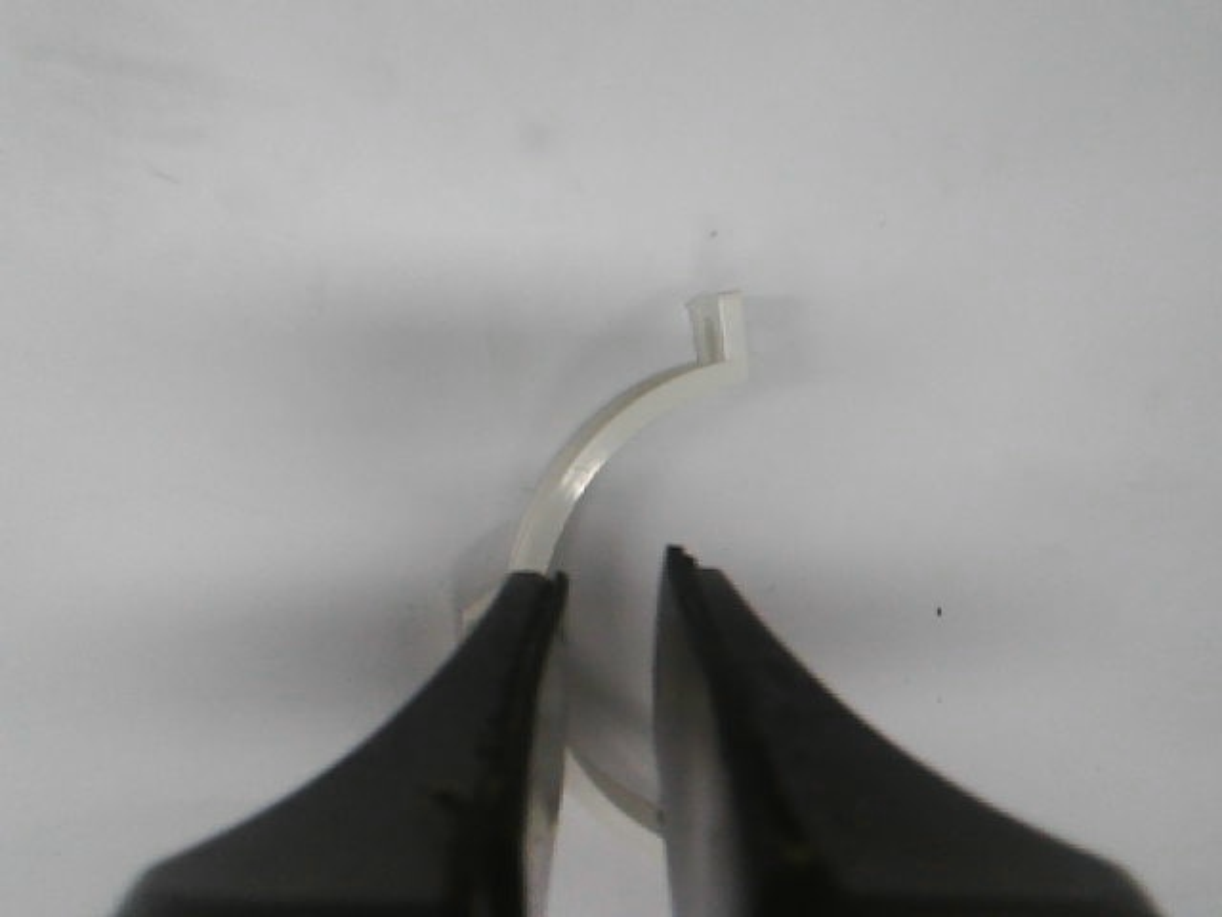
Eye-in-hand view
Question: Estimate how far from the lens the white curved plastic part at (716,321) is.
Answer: About 0.210 metres.

